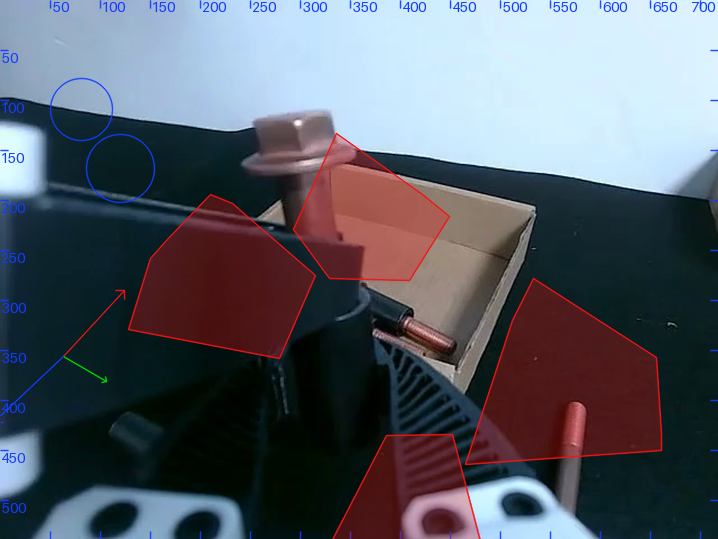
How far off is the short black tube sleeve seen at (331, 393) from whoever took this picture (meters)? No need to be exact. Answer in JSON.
{"result_m": 0.11}
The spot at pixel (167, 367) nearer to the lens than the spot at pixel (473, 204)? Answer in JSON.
{"result": true}
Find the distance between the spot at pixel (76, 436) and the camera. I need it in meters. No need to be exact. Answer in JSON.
{"result_m": 0.26}
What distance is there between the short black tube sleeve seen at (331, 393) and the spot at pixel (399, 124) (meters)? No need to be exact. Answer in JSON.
{"result_m": 0.38}
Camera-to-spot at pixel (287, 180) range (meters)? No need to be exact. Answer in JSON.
{"result_m": 0.10}
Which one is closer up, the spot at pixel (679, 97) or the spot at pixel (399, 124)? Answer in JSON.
{"result": "spot at pixel (679, 97)"}
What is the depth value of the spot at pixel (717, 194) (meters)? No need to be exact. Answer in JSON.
{"result_m": 0.39}
